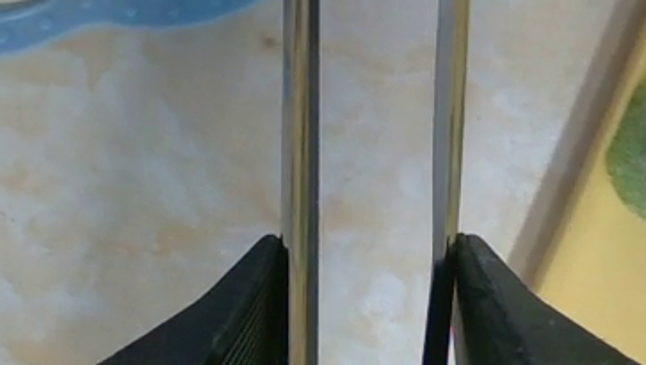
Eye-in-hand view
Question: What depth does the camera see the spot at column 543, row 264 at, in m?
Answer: 0.263m

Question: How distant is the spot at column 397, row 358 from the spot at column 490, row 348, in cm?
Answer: 17.7cm

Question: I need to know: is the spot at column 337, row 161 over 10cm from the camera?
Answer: yes

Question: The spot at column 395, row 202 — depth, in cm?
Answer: 25.7cm

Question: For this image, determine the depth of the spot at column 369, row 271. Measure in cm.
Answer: 26.3cm

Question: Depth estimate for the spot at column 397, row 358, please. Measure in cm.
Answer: 27.2cm

